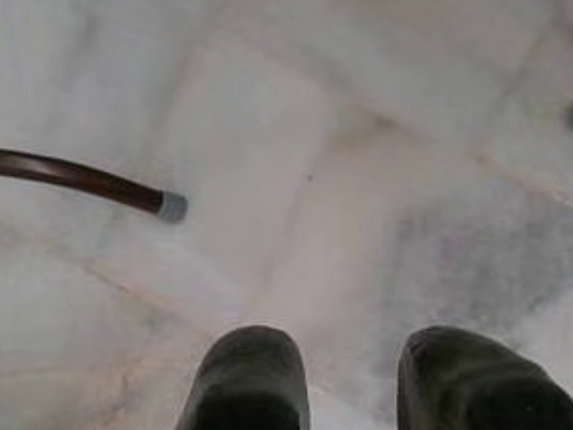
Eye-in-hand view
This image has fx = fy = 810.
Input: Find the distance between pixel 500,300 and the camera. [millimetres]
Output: It's roughly 705 millimetres from the lens.
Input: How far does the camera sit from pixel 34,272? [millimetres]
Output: I'd say 706 millimetres.
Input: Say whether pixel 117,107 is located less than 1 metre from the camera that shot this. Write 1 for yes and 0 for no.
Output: 1
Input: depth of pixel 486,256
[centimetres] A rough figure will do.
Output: Estimated at 72 centimetres.
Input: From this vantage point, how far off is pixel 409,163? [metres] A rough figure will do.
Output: I'd estimate 0.75 metres.
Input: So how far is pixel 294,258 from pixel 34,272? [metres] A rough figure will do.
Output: Roughly 0.23 metres.
